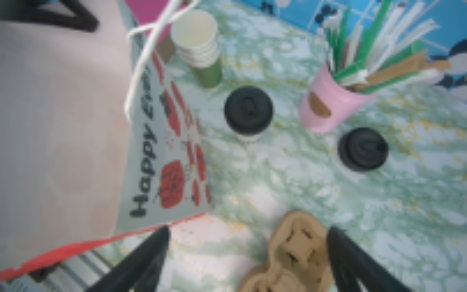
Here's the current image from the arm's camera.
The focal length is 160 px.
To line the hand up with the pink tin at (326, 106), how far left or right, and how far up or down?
Move 0.150 m to the right and 0.010 m up to align with the pink tin at (326, 106).

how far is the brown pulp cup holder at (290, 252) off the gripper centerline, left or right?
About 0.083 m to the right, I think.

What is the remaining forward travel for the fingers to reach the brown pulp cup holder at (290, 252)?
Roughly 0.115 m.

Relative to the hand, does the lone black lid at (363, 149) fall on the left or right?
Right, judging by the image.

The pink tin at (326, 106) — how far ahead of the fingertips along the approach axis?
Around 0.234 m forward.

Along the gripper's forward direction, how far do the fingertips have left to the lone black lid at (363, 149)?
Still 0.245 m.

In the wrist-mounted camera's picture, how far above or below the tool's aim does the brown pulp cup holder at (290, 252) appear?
0.203 m down in the tool frame.

